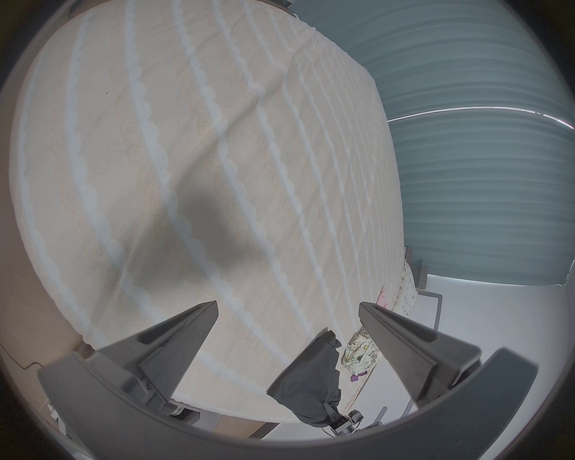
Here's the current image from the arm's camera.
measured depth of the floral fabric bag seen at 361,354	0.416 meters
